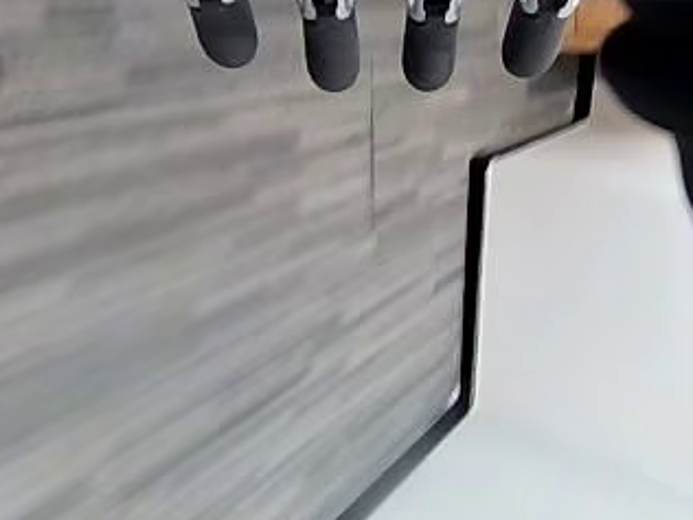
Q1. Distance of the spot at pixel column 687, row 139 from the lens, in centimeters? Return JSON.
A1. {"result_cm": 6.6}

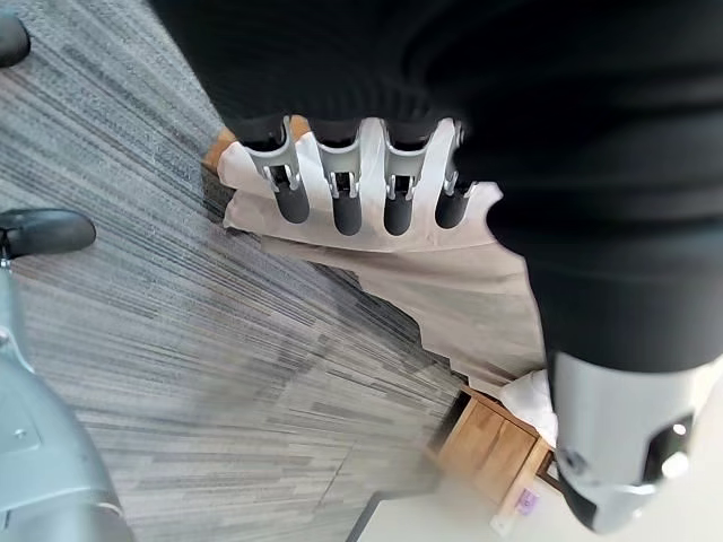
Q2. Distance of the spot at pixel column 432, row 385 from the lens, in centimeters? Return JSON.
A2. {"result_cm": 122.9}

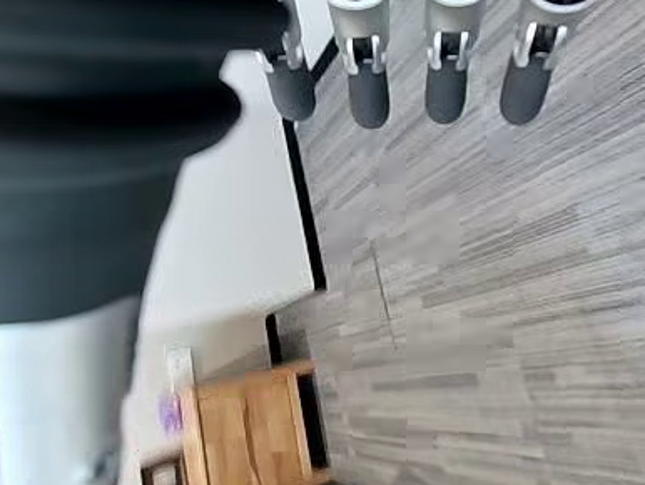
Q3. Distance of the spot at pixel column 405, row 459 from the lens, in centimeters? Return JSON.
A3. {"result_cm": 119.5}

